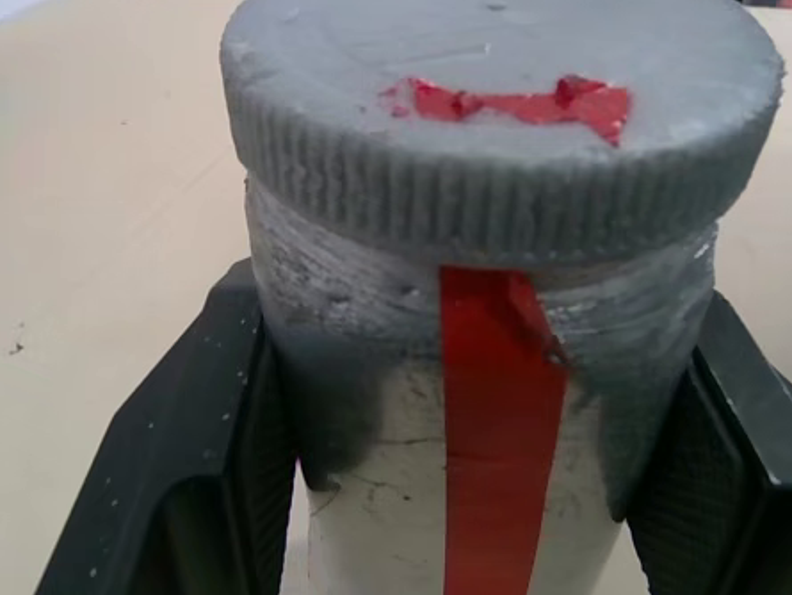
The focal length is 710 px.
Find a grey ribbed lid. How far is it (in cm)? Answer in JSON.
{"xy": [467, 11], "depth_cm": 6.6}
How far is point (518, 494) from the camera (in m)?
0.065
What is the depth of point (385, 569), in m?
0.077
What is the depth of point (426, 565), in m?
0.073
